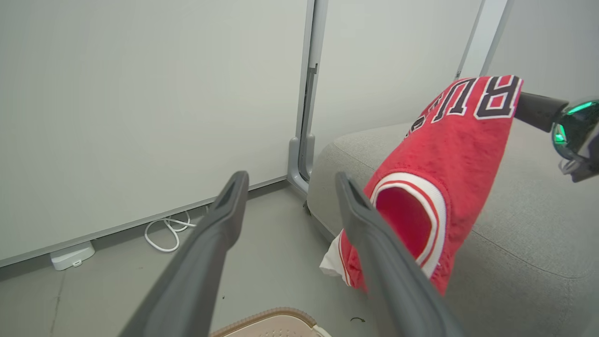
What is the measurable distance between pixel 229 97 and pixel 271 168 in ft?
1.015

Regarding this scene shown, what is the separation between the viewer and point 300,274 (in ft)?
2.043

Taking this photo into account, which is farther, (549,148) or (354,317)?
(549,148)

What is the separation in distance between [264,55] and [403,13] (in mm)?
614

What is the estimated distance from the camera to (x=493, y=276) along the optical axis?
1.009 feet

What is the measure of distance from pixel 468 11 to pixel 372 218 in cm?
152.8

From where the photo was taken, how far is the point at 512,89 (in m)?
0.172

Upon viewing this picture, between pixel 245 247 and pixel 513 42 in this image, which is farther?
pixel 513 42

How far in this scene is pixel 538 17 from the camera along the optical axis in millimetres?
961

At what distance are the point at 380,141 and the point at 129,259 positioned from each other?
748 mm

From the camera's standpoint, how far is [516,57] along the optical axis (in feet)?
3.511

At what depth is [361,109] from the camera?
3.252 ft

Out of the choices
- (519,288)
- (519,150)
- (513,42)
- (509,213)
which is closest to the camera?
(519,288)

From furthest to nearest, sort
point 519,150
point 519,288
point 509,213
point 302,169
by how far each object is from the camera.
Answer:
point 302,169 → point 519,150 → point 509,213 → point 519,288

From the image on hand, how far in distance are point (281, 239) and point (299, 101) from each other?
467 mm

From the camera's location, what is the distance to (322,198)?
2.031 feet

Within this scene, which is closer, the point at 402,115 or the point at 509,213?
the point at 509,213

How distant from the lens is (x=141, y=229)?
714 mm

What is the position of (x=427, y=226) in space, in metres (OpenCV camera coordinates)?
(0.086, 0.044, 0.151)

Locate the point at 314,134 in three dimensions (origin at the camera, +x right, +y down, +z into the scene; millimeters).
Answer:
(63, -108, 909)

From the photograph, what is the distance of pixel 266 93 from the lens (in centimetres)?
70.8

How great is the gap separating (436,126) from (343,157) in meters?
0.374

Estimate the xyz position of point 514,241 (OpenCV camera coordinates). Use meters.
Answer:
(0.309, 0.116, 0.314)
